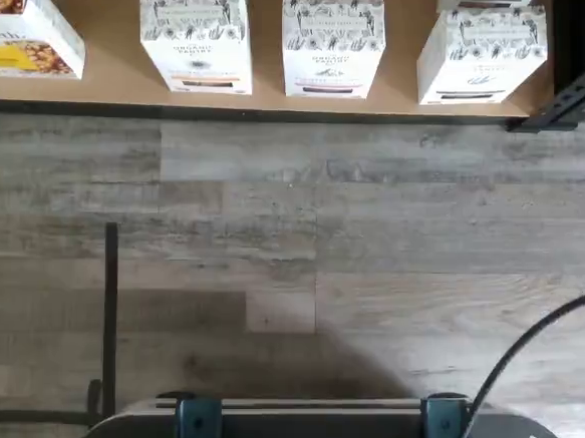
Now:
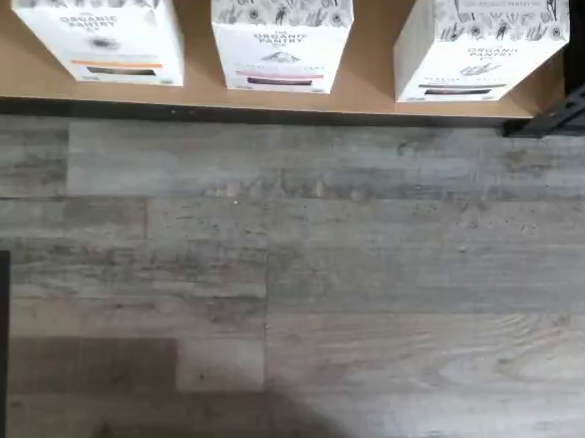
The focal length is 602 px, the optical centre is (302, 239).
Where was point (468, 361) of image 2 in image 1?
[477, 311]
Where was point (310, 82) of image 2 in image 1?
[351, 90]
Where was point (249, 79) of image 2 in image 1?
[304, 88]
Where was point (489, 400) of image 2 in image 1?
[494, 342]
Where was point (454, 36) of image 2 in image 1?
[460, 56]
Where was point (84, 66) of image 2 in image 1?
[180, 80]
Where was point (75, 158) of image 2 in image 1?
[166, 152]
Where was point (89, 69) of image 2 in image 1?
[183, 83]
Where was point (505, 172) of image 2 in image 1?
[508, 161]
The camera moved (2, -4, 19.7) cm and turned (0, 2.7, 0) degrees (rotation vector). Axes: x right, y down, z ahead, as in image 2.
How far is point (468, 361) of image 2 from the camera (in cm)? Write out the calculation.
Match in image 1: (477, 311)
Lens distortion: small
With the camera's turn undone = (477, 311) rotated by (0, -2.7, 0) degrees = (447, 310)
Disparity in y = 310 - 361 = -51 px
Pixels from centre = 310 - 239 = 71 px
Depth = (focal length × move down - pixels from centre × move ahead) / disparity = (602 × (-4) - 71 × 19.7) / (-51) = (-2408 - 1398.7) / (-51) = -3806.7 / (-51) = 74.6 cm
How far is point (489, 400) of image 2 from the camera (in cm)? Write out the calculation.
Match in image 1: (494, 342)
Lens distortion: small
With the camera's turn undone = (494, 342) rotated by (0, -2.7, 0) degrees = (463, 341)
Disparity in y = 341 - 400 = -59 px
Pixels from centre = 341 - 239 = 102 px
Depth = (focal length × move down - pixels from centre × move ahead) / disparity = (602 × (-4) - 102 × 19.7) / (-59) = (-2408 - 2009.4) / (-59) = -4417.4 / (-59) = 74.9 cm
